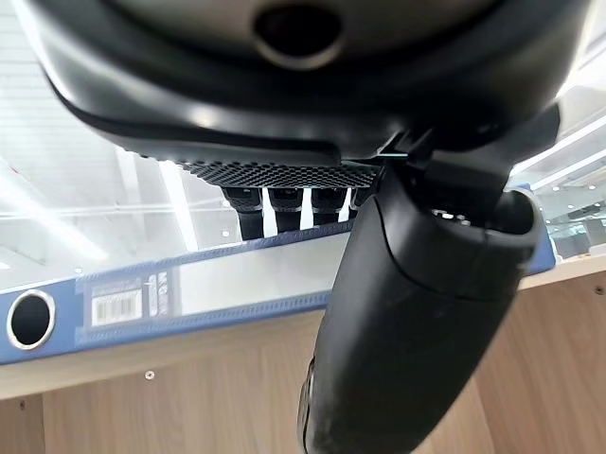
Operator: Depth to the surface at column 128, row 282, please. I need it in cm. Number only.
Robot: 12.7
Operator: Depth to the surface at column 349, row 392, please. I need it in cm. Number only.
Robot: 6.9
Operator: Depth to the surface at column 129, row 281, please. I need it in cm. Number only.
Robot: 12.7
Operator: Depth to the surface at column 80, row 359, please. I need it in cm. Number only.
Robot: 12.4
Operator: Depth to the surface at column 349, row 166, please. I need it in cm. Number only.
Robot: 7.6
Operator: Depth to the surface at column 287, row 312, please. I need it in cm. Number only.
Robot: 11.2
